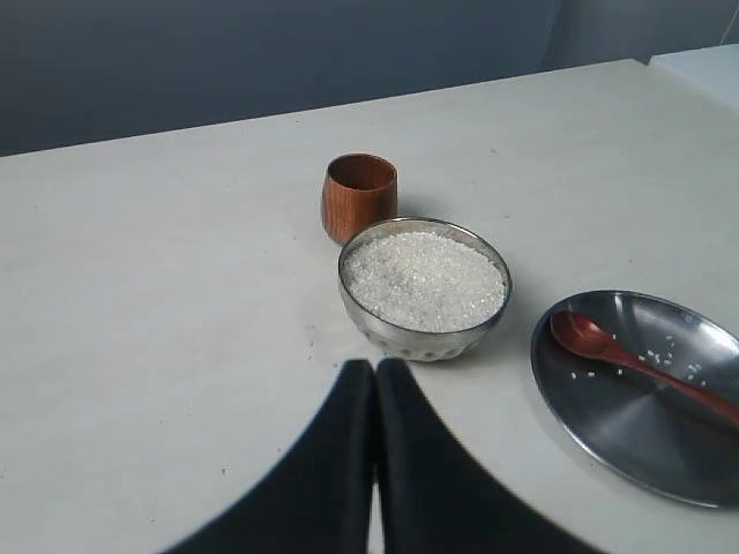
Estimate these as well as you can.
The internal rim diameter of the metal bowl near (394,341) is 136 mm.
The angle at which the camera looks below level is 43°.
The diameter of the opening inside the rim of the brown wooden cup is 64 mm.
